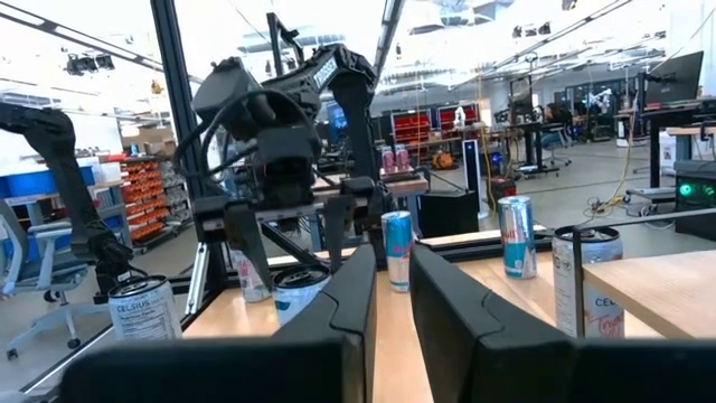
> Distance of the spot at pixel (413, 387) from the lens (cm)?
39.0
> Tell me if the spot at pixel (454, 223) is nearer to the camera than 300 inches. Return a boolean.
True
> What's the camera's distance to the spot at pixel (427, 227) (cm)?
299.0
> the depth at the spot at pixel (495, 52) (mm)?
4896
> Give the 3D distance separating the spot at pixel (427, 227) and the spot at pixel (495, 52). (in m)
3.200
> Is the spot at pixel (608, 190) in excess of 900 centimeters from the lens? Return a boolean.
False
